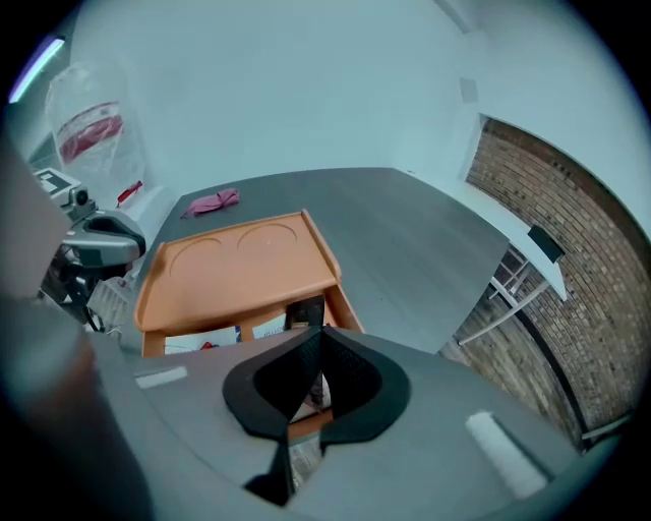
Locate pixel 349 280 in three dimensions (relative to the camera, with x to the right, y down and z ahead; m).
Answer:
(0.040, 0.041, 0.245)

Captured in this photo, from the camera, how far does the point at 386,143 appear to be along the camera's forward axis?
0.74 meters

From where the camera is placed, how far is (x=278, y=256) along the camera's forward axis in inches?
6.92

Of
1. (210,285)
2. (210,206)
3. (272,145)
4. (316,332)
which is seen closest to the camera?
(316,332)

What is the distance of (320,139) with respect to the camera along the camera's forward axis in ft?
2.00

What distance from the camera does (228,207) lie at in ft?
1.33

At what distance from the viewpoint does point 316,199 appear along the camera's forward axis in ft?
1.47

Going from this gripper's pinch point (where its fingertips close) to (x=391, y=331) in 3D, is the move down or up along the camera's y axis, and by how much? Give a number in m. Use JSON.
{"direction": "down", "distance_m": 0.050}

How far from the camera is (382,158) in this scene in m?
0.81

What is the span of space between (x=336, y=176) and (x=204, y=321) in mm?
669

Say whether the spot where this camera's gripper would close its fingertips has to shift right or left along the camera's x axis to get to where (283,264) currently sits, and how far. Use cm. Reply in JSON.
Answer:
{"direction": "left", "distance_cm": 4.0}

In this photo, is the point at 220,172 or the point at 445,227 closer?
the point at 445,227

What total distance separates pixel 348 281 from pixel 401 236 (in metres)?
0.19

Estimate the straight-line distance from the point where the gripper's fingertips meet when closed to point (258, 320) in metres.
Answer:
0.11

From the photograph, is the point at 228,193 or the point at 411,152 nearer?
the point at 228,193

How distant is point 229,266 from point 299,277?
0.09 meters

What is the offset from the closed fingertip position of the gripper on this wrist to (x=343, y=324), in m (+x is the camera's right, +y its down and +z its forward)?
(0.029, 0.029, 0.067)

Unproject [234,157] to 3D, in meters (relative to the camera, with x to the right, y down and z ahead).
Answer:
(-0.367, -0.399, 0.511)

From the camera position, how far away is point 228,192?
1.351 feet

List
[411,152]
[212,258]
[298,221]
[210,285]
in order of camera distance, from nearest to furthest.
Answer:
[210,285], [212,258], [298,221], [411,152]

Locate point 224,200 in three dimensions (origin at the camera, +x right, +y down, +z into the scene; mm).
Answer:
(-299, -161, 396)

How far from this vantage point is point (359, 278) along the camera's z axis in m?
0.25

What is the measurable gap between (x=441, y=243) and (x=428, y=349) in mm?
274

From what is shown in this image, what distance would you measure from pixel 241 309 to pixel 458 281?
14.36 inches

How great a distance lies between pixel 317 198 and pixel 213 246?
34.1 cm

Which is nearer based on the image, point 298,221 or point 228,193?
point 298,221

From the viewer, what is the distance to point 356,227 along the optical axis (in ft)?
1.16
